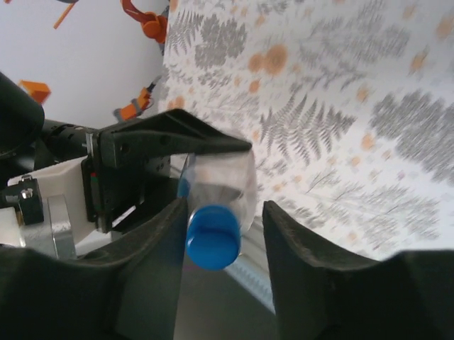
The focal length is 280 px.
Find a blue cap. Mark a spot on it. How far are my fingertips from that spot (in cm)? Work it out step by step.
Where the fingertips would meet: at (225, 204), depth ≈ 14.9 cm
Blue cap: at (213, 236), depth ≈ 14.6 cm
Ahead = object depth - fingertip depth = 14.6 - 14.9 = -0.3 cm
Right of the fingertips ≈ -0.6 cm
Down from the fingertips ≈ 1.6 cm
Total distance = sqrt(ahead^2 + right^2 + down^2) = sqrt((-0.3)^2 + (-0.6)^2 + 1.6^2) = 1.7 cm
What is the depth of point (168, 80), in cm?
67.9
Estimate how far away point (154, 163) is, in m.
0.25
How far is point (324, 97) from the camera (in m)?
0.37
